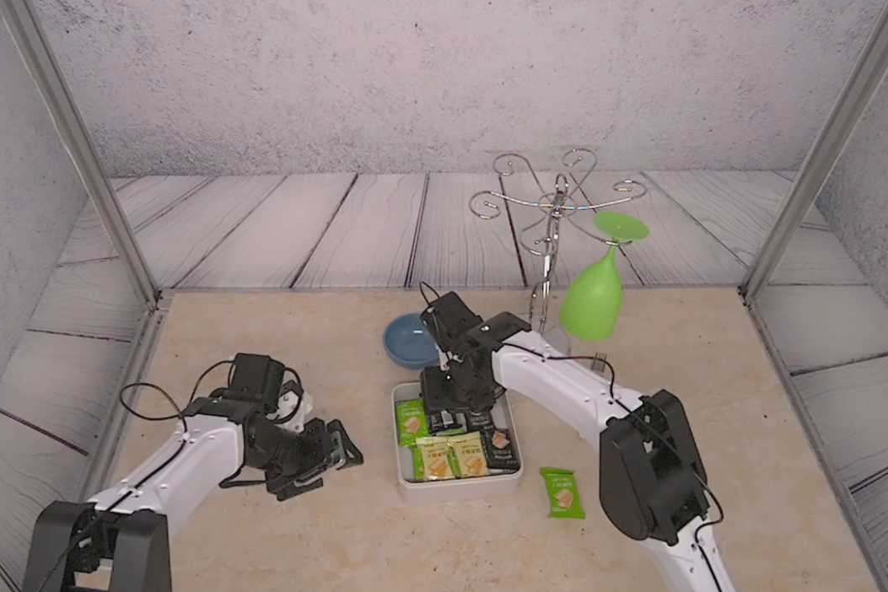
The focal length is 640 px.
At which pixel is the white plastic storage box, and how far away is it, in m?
(506, 486), 0.955 m
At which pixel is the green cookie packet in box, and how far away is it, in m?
(411, 417), 1.011 m
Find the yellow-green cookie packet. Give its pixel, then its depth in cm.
(438, 464), 95.9 cm
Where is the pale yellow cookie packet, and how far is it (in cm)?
(466, 452), 97.1 cm
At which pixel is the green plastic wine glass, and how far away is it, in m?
(592, 311), 0.905 m
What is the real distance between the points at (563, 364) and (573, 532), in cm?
34.7
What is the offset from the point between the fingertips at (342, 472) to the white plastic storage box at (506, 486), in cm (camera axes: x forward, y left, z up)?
6.1, -23.8, -3.3
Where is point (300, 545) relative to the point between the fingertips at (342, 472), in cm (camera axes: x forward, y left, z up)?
2.1, 6.3, -10.9
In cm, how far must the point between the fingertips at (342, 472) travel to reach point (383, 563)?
14.0
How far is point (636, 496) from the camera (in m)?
0.601
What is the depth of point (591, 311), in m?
0.905
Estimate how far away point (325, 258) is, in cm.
121.9
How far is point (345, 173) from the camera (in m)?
1.081
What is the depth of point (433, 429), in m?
1.008
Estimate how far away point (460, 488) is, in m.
0.943
